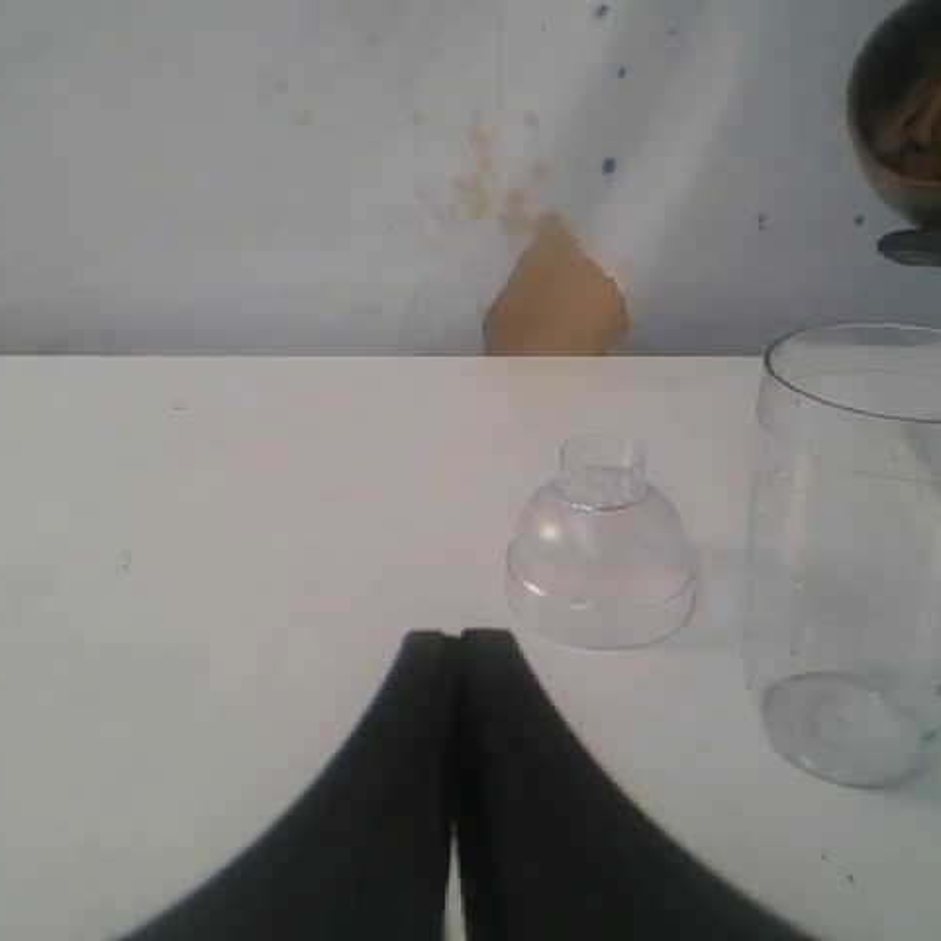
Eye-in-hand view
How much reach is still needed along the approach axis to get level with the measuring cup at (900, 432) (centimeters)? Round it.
12
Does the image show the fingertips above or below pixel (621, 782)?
above
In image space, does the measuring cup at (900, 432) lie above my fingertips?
yes
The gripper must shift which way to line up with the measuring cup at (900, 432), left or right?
right
